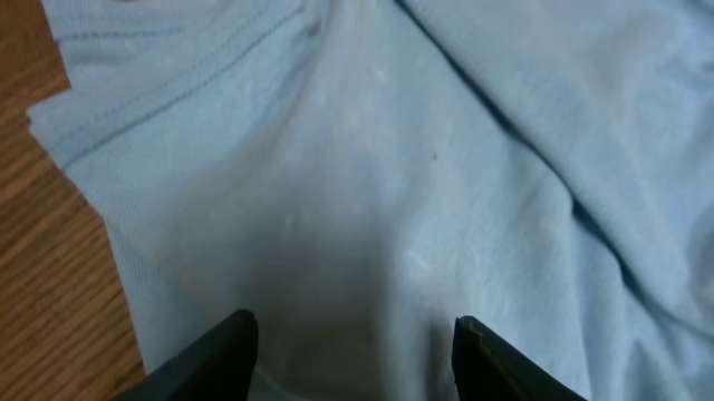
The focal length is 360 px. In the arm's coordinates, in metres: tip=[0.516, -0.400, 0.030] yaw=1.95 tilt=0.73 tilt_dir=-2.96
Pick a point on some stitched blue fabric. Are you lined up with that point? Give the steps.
Stitched blue fabric: pixel (368, 168)
Going straight down, the gripper lands at: (340, 322)
Offset right in the picture ≈ 0.009 m
Offset up in the picture ≈ 0.056 m
Picture right, in the arm's axes = (cos(yaw), sin(yaw)) = (cos(1.95), sin(1.95)) = (-0.370, 0.929)
Picture up, in the arm's axes = (-sin(yaw), cos(yaw)) = (-0.929, -0.370)
Move = offset right × picture right + offset up × picture up = 0.009 × (-0.370, 0.929) + 0.056 × (-0.929, -0.370) = (-0.055, -0.012) m
New position = tip + move = (0.516, -0.400) + (-0.055, -0.012) = (0.461, -0.412) m
Length of the move = √((-0.055)² + (-0.012)²) = 0.056 m
Lined up (within 0.02 m)? 0.056 ≥ 0.02, so no
